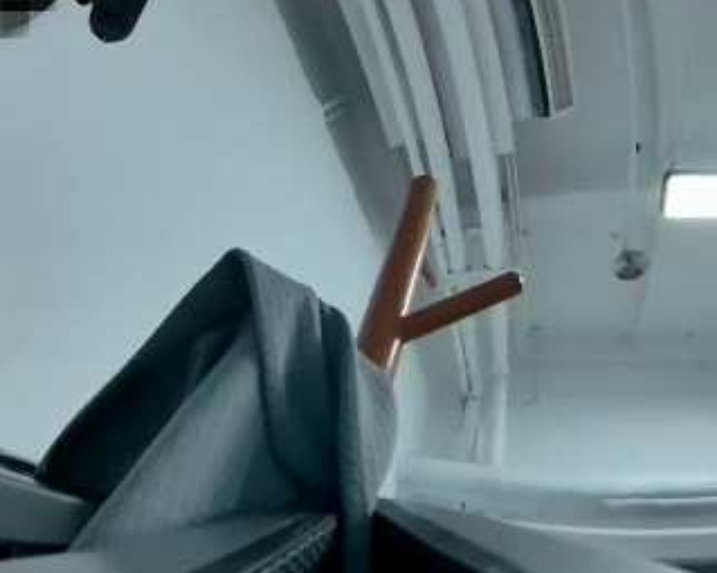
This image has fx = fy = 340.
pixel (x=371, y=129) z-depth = 1575 mm
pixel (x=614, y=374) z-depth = 1756 mm
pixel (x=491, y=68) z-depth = 1045 mm
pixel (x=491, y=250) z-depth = 1407 mm
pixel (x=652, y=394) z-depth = 1557 mm
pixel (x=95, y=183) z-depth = 508 mm
